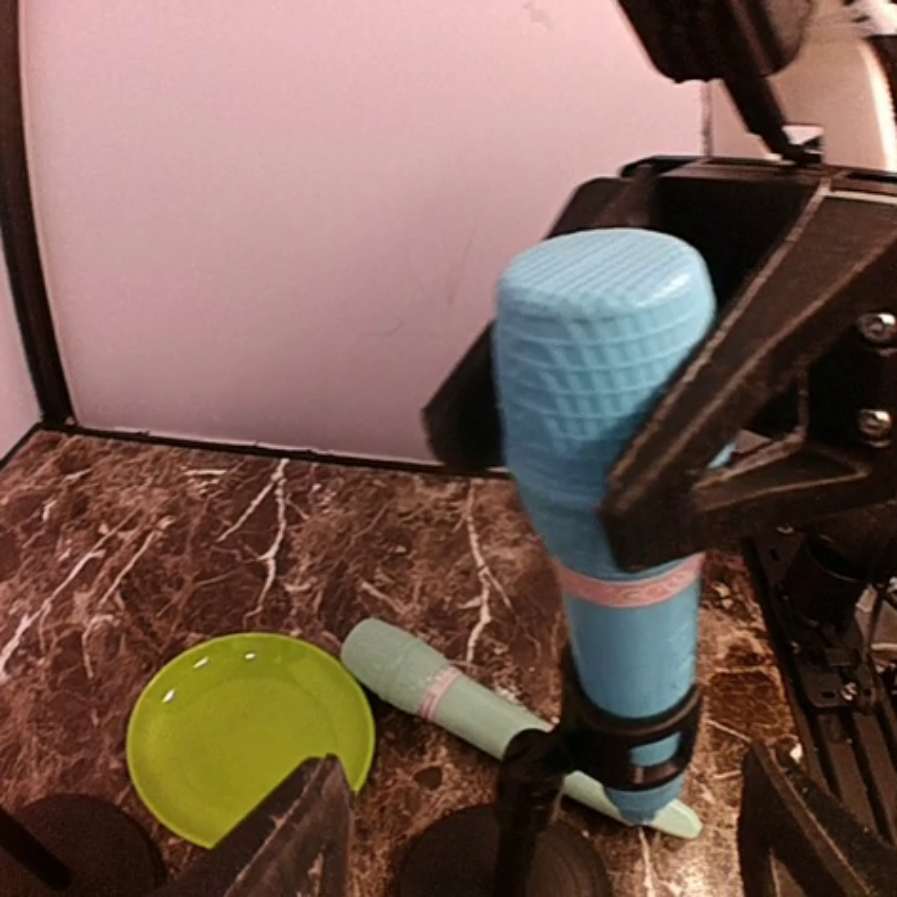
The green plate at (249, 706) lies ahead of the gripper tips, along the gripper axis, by 19.3 centimetres.
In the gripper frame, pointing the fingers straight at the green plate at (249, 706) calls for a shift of 17.6 centimetres to the left and 20.3 centimetres down.
